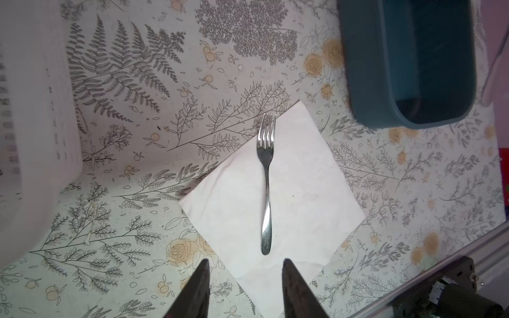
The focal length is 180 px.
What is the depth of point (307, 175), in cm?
24.5
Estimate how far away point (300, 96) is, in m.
0.24
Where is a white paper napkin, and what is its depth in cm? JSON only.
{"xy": [317, 212], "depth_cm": 25.0}
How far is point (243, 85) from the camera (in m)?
0.22
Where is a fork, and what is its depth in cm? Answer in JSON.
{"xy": [267, 126], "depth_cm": 22.9}
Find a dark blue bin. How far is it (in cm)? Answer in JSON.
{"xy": [409, 40], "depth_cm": 29.0}
